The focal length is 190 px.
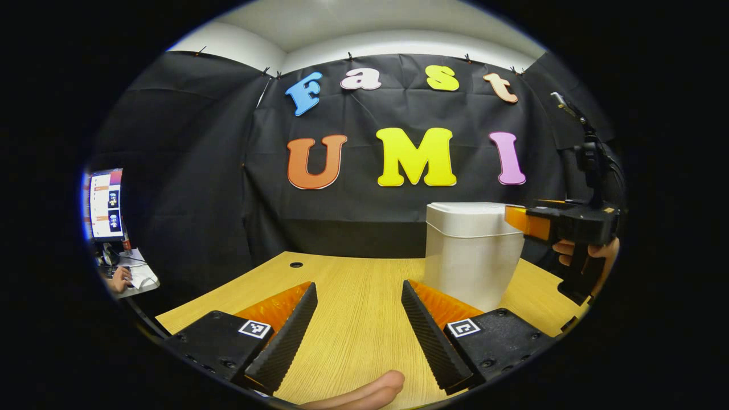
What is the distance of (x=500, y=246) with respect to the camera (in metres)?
0.233

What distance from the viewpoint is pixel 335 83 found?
73.3 centimetres

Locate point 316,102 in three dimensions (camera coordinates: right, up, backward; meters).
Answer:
(-0.232, 0.615, -0.743)

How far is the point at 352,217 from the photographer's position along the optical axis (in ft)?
2.299

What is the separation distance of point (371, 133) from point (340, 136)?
132 millimetres

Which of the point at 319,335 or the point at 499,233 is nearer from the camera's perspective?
the point at 499,233

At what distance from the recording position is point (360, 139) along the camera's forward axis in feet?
2.387

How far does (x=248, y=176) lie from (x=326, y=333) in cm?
82.1

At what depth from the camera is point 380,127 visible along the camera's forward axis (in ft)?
2.344

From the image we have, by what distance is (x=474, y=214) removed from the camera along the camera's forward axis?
23.4cm

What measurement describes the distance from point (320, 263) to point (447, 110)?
0.949m

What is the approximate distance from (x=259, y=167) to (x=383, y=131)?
60.0cm

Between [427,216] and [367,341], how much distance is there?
12.60 inches

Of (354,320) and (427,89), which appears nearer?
(354,320)

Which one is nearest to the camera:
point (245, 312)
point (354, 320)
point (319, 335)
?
point (245, 312)

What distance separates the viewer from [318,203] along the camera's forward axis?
0.731 m

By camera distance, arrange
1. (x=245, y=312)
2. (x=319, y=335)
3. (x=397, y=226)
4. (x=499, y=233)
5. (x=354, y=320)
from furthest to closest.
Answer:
1. (x=397, y=226)
2. (x=354, y=320)
3. (x=319, y=335)
4. (x=499, y=233)
5. (x=245, y=312)

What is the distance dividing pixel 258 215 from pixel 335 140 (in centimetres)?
52.9

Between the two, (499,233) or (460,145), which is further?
(460,145)

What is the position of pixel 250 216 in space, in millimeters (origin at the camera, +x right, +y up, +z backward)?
(-534, -35, -747)

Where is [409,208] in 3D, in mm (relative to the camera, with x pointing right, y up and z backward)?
(175, 6, -679)

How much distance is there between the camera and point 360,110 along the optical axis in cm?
72.4

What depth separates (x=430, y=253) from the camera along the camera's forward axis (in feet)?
1.175
